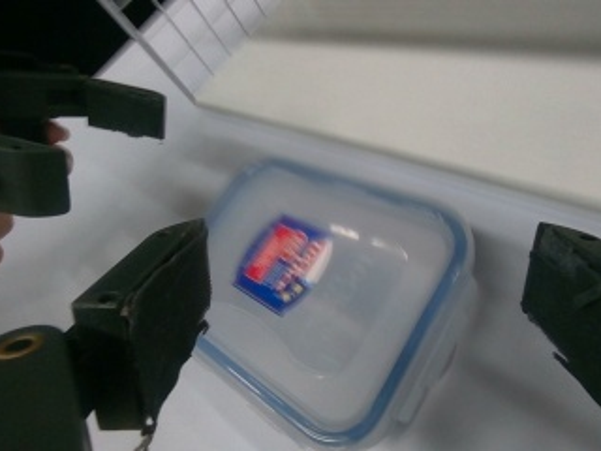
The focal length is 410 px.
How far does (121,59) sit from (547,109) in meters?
0.49

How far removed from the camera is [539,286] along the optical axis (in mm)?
86

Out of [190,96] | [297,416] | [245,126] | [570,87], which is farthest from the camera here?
[190,96]

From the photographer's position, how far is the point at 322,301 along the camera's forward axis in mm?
146

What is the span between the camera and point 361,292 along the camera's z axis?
14.1 cm

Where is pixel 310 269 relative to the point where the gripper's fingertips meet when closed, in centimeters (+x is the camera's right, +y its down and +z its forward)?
(-1.2, 1.0, 4.3)

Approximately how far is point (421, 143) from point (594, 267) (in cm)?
15.0

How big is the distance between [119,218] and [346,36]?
0.724ft

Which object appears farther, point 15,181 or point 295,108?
point 295,108

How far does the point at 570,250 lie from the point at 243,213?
0.14 metres

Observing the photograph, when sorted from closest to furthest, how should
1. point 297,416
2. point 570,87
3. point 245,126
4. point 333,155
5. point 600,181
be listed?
point 297,416, point 600,181, point 570,87, point 333,155, point 245,126

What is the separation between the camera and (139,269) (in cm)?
7.2

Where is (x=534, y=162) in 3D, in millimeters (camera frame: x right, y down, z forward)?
(105, -28, 176)

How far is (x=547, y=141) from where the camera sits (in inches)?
7.00

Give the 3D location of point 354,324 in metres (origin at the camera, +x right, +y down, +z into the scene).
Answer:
(0.018, 0.033, 0.136)

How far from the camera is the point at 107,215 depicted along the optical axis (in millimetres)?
336

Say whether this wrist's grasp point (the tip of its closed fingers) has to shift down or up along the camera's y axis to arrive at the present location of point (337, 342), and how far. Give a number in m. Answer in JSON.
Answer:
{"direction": "down", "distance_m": 0.033}

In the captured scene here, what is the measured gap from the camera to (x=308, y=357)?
137mm

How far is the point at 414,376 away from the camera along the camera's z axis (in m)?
0.12

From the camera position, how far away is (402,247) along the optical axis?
0.471 ft

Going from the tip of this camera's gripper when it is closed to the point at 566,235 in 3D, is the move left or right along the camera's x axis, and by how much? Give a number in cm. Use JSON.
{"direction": "right", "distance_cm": 3.8}

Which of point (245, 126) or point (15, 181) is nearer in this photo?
point (15, 181)

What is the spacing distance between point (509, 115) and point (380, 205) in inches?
3.67

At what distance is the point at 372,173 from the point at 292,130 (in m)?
0.07

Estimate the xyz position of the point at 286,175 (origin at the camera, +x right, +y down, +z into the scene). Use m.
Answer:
(-0.006, -0.023, 0.190)

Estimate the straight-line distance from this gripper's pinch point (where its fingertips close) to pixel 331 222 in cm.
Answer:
5.2

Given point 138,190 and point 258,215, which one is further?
point 138,190
